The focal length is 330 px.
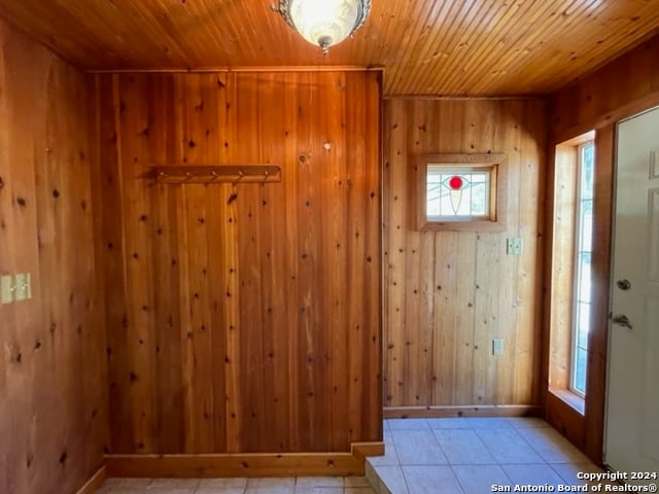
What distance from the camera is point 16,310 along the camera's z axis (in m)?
1.52

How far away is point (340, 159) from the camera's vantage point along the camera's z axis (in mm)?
2055

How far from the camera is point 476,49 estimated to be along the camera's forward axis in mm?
1828

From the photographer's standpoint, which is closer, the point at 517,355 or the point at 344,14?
the point at 344,14

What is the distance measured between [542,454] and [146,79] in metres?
3.45

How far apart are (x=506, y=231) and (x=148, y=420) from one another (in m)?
2.85

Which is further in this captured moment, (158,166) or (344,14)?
(158,166)

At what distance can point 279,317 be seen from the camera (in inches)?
82.5

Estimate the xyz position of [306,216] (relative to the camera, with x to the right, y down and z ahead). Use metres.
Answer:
(-0.15, -0.19, 2.07)

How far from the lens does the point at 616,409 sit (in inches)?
74.5

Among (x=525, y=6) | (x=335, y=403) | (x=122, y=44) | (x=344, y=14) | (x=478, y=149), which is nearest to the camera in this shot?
(x=344, y=14)

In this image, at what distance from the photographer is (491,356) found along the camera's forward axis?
2561 millimetres

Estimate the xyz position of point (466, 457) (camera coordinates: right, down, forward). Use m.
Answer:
(0.88, 1.34, 2.09)

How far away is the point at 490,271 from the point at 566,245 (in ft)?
1.84

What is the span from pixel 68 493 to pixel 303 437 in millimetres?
1310

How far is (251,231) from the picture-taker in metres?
2.07

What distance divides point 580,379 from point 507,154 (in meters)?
1.73

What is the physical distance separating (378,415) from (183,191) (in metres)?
1.88

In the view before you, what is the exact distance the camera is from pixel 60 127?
1808mm

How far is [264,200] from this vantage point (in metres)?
2.06

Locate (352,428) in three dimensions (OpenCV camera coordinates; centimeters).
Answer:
(15, 117, 211)

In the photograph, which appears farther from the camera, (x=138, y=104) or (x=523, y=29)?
(x=138, y=104)

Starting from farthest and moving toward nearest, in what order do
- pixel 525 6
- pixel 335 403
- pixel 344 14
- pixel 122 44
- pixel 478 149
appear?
pixel 478 149
pixel 335 403
pixel 122 44
pixel 525 6
pixel 344 14
